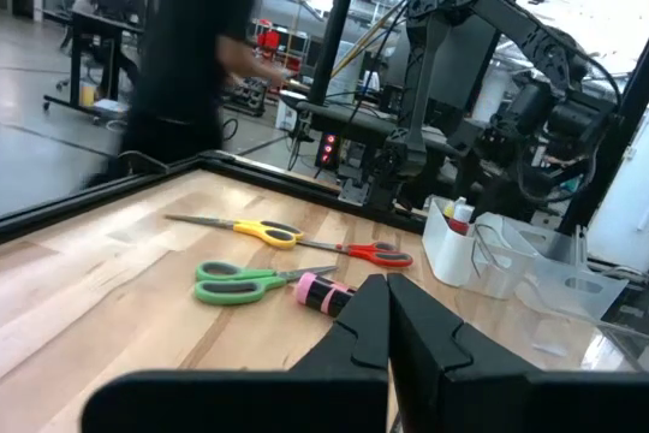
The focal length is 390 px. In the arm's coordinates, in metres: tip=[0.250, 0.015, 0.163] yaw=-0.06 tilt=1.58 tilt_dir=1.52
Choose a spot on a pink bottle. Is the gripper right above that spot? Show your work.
Pink bottle: pixel (321, 295)
Going straight down, the gripper lands: below the image
Gap right in the image ≈ -0.002 m
Gap up in the image ≈ 0.257 m
Image right, in the arm's axes = (cos(yaw), sin(yaw)) = (cos(-0.06), sin(-0.06)) = (0.998, -0.060)
Image up, in the arm's axes = (-sin(yaw), cos(yaw)) = (0.060, 0.998)
Move = gap right · image right + gap up · image up = -0.002 · (0.998, -0.060) + 0.257 · (0.060, 0.998) = (0.013, 0.257) m
Target = tip + move = (0.250, 0.015) + (0.013, 0.257) = (0.263, 0.272) m
Distance to move = √(0.013² + 0.257²) = 0.257 m
Lined up (within 0.02 m)? 0.257 ≥ 0.02, so no
